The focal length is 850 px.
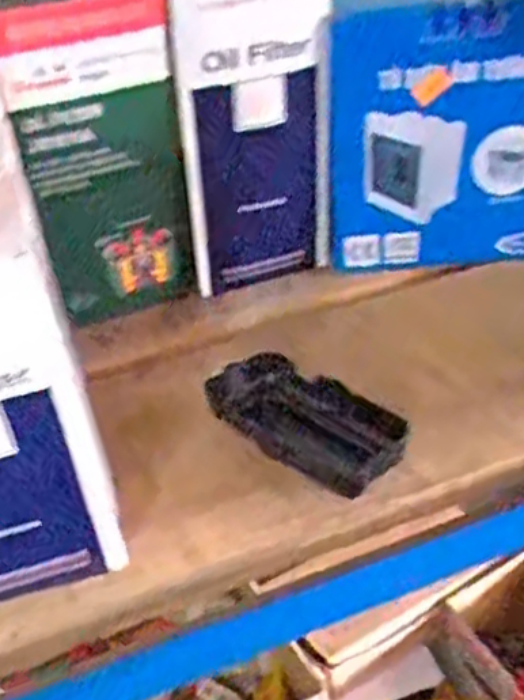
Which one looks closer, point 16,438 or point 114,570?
point 16,438

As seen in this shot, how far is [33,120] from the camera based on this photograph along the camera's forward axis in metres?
0.490

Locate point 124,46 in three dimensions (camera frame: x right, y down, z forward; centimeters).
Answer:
(-7.6, -16.6, 48.5)

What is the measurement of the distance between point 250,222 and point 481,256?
163 millimetres

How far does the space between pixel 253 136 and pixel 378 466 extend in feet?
0.770

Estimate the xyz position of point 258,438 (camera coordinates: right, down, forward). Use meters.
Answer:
(-0.002, 0.046, 0.437)

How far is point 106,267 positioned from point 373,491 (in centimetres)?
24.3

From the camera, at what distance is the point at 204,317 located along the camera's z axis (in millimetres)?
573

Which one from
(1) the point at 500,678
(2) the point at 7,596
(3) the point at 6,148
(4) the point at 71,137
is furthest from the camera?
(1) the point at 500,678

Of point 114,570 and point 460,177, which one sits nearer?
point 114,570

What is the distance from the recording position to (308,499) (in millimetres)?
403

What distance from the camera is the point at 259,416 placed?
1.468ft

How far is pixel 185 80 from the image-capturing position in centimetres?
50.6

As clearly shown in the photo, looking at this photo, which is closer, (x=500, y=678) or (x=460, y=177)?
(x=460, y=177)

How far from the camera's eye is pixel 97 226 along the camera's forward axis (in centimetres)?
53.6

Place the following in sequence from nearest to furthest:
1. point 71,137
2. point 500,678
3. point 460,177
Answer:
1. point 71,137
2. point 460,177
3. point 500,678

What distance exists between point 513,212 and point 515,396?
0.179m

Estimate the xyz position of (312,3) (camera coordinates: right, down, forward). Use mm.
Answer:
(28, -195, 503)

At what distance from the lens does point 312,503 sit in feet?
1.319

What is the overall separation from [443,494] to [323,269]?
0.773 feet

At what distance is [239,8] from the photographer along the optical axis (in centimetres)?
48.5

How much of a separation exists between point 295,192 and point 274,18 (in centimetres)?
11.3

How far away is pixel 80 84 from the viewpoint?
1.596ft
